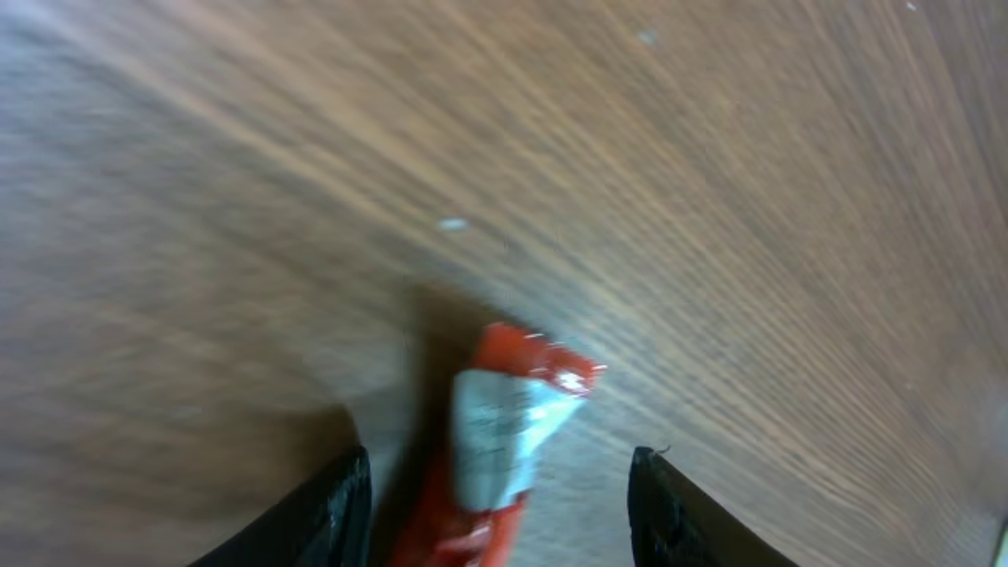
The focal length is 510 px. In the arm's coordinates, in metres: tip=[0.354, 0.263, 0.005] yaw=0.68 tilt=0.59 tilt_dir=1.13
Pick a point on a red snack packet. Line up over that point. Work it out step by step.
Red snack packet: pixel (501, 433)
Going straight down, the gripper lands at: (498, 470)
Gap right in the picture ~ 0.000 m
Gap up in the picture ~ 0.008 m
Picture right, in the arm's axes = (cos(yaw), sin(yaw)) = (cos(0.68), sin(0.68)) = (0.778, 0.629)
Picture up, in the arm's axes = (-sin(yaw), cos(yaw)) = (-0.629, 0.778)
Move = gap right * picture right + gap up * picture up = 0.000 * (0.778, 0.629) + 0.008 * (-0.629, 0.778) = (-0.005, 0.006) m
Goal = tip + move = (0.354, 0.263) + (-0.005, 0.006) = (0.349, 0.269) m
Distance to move = sqrt((-0.005)**2 + 0.006**2) = 0.008 m
Already lined up (within 0.02 m)? 0.008 < 0.02, so yes
